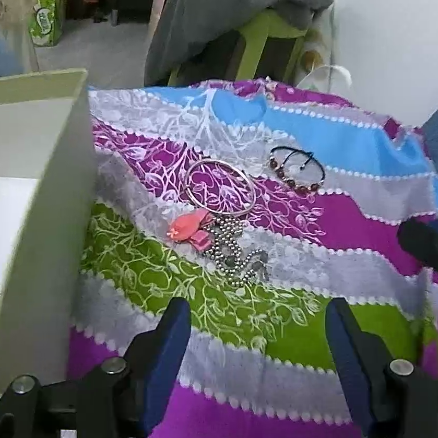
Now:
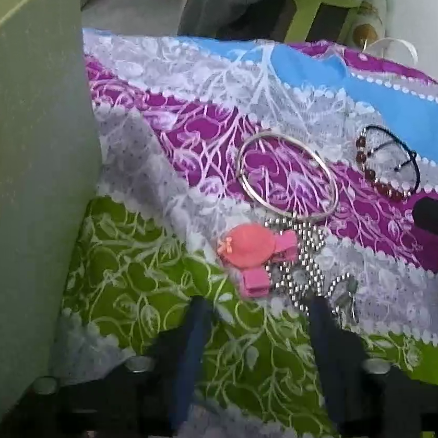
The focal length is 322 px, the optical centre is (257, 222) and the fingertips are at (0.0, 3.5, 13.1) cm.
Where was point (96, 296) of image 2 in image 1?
[100, 259]
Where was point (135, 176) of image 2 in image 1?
[118, 193]
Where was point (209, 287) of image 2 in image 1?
[165, 254]
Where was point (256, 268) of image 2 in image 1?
[196, 245]
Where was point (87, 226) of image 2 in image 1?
[92, 222]
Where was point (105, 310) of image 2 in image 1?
[106, 266]
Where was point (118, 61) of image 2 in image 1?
[103, 110]
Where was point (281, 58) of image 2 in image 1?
[220, 101]
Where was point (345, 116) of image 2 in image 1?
[265, 142]
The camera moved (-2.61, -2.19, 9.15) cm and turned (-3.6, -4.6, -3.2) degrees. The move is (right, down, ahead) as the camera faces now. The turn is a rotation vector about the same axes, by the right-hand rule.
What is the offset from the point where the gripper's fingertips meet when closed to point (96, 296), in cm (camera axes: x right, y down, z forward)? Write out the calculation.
Same point in image 1: (100, 259)
Lens distortion: noticeable, but triangulation still works here
Corrected for the turn = (100, 259) rotated by (3.6, 4.6, 3.2) degrees = (130, 230)
Disparity in y = 230 − 296 = -66 px
Pixels from centre = 230 − 222 = 8 px
Depth = (focal length × move down − pixels from centre × move ahead) / disparity = (322 × (-2.19) − 8 × 9.15) / (-66) = (-705.18 − 73.2) / (-66) = -778.38 / (-66) = 11.8 cm
Right of the camera ≈ -6.6 cm
Down from the camera ≈ 3.0 cm
Offset = (right, down, depth) − fingertips = (-6.6, 3.0, 11.8) − (0.0, 3.5, 13.1) = (-6.6, -0.5, -1.3) cm
Between the fingers? no
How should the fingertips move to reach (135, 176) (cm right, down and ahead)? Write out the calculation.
Same point in image 1: (118, 193)
Lens distortion: too large to triangulate
Depth ≈ 14.3 cm
Right of the camera ≈ -5.7 cm
Down from the camera ≈ -2.2 cm
Offset = (right, down, depth) − fingertips = (-5.7, -2.2, 14.3) − (0.0, 3.5, 13.1) = (-5.7, -5.7, 1.2) cm
Between the fingers? no
